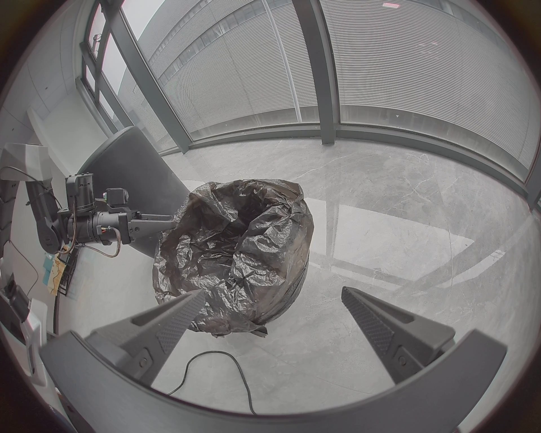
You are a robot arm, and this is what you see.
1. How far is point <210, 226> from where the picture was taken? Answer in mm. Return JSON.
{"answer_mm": 281}
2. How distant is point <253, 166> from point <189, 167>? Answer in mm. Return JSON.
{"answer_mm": 652}
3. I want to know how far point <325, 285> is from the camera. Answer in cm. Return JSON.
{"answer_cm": 32.5}
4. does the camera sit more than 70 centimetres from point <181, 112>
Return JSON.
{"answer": true}
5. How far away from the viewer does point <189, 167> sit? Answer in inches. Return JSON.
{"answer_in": 41.0}
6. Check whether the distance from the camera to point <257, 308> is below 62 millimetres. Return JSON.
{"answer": false}
